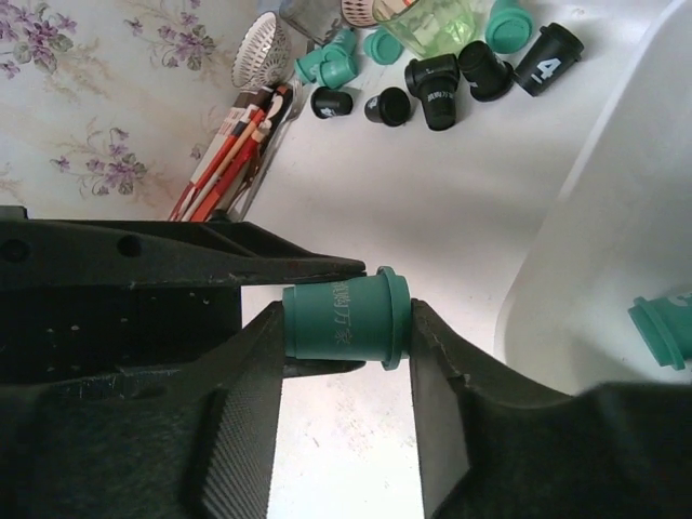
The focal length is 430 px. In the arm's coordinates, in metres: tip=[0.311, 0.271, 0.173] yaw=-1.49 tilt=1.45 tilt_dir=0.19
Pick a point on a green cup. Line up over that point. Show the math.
Green cup: pixel (662, 319)
Spot straight below the gripper: (332, 313)
Offset right in the image ≈ 0.082 m
Offset up in the image ≈ 0.014 m
Image right, in the arm's axes = (cos(yaw), sin(yaw)) = (cos(-1.49), sin(-1.49)) = (0.081, -0.997)
Image up, in the arm's axes = (-sin(yaw), cos(yaw)) = (0.997, 0.081)
Move = offset right × image right + offset up × image up = 0.082 × (0.081, -0.997) + 0.014 × (0.997, 0.081) = (0.021, -0.081) m
Target = tip + move = (0.311, 0.271) + (0.021, -0.081) = (0.332, 0.190) m
Distance to move = √(0.021² + (-0.081)²) = 0.084 m
Lined up before the move (within 0.02 m)? 0.084 ≥ 0.02, so no
